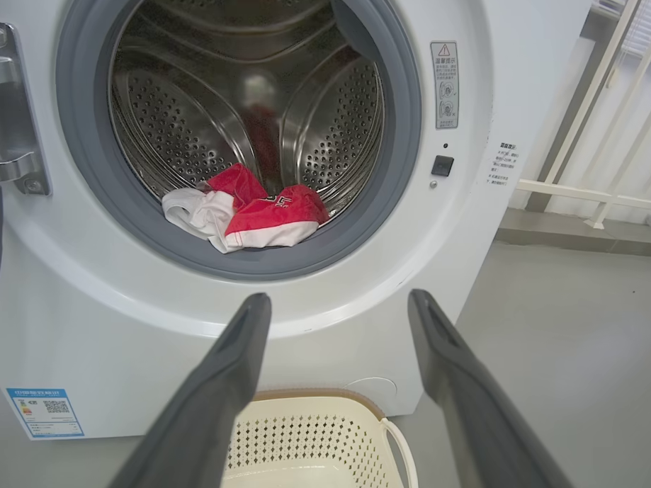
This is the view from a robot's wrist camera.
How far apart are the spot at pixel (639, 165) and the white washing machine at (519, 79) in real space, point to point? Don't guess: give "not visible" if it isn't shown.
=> 166.5 cm
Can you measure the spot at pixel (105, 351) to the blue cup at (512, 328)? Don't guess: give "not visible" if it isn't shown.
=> not visible
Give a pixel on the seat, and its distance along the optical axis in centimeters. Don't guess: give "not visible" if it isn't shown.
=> not visible
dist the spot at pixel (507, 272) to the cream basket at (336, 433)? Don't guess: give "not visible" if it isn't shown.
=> 98.1 cm
